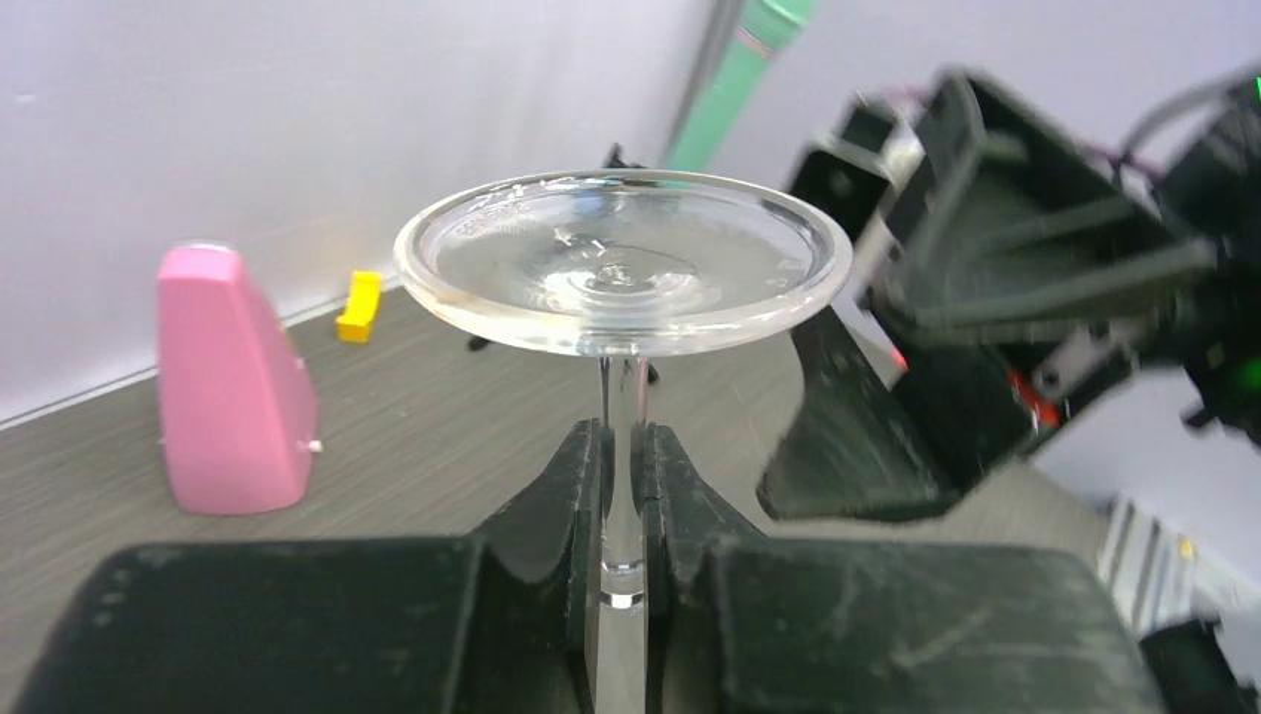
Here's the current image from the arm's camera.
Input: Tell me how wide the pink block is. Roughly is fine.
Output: The real width of the pink block is roughly 111 millimetres.
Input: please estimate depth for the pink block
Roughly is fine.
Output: The pink block appears at a camera distance of 411 millimetres.
